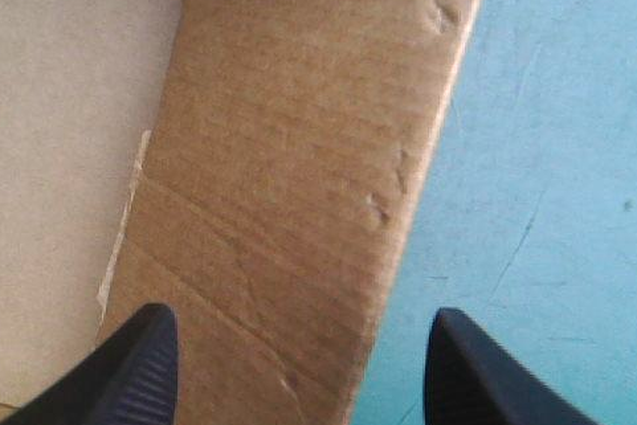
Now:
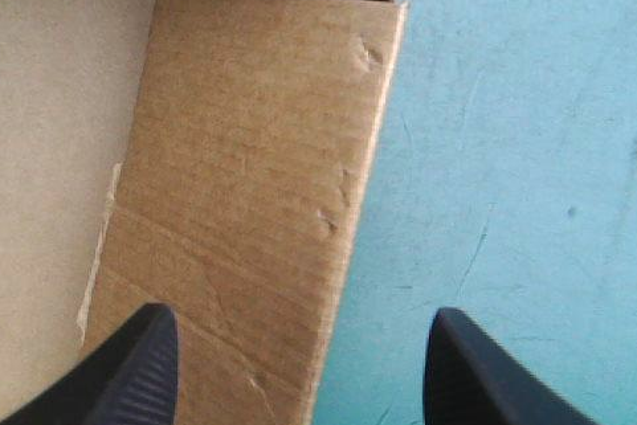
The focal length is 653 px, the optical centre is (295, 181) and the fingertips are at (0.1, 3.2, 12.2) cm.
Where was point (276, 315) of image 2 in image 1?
[313, 311]
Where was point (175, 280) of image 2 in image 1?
[203, 262]
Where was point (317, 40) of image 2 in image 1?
out of view
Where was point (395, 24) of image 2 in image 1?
out of view
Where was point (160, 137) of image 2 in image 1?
[194, 103]
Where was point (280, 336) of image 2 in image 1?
[316, 335]
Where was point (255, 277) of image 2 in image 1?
[292, 266]
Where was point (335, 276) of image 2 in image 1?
[385, 272]
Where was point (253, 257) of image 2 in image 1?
[290, 244]
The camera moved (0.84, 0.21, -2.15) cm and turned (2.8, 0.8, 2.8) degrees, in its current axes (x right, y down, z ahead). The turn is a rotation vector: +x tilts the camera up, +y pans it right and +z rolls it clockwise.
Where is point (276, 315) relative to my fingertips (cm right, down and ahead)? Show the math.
Same point in image 1: (313, 311)
Lens distortion: small
Without the rotation = (313, 311) rotated by (-2.8, -0.8, -2.8) degrees = (311, 344)
Shift in x = 311 − 276 = 35 px
Pixels from centre = 311 − 295 = 16 px
Depth = (focal length × move right − pixels from centre × move ahead) ÷ shift = (653 × 0.84 − 16 × (-2.15)) ÷ 35 = (548.52 − (-34.4)) ÷ 35 = 582.92 ÷ 35 = 16.7 cm
Right of the camera = (x − centre x) × depth ÷ focal length = (276 − 295) × 16.7 ÷ 653 = -0.5 cm
Down from the camera = (y − centre y) × depth ÷ focal length = (315 − 181) × 16.7 ÷ 653 = 3.4 cm
Offset = (right, down, depth) − fingertips = (-0.5, 3.4, 16.7) − (0.1, 3.2, 12.2) = (-0.6, 0.2, 4.5) cm
Would the fingertips close on that exact spot? no
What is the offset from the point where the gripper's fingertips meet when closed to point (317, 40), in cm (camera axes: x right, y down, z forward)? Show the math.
Same point in image 1: out of view, so can't triangulate
Depth by eye ≈ 16.7 cm
Right of the camera = (x − centre x) × depth ÷ focal length = (317 − 295) × 16.7 ÷ 653 = 0.6 cm
Down from the camera = (y − centre y) × depth ÷ focal length = (40 − 181) × 16.7 ÷ 653 = -3.6 cm
Offset = (right, down, depth) − fingertips = (0.6, -3.6, 16.7) − (0.1, 3.2, 12.2) = (0.5, -6.8, 4.5) cm
Would the fingertips close on that exact spot? no
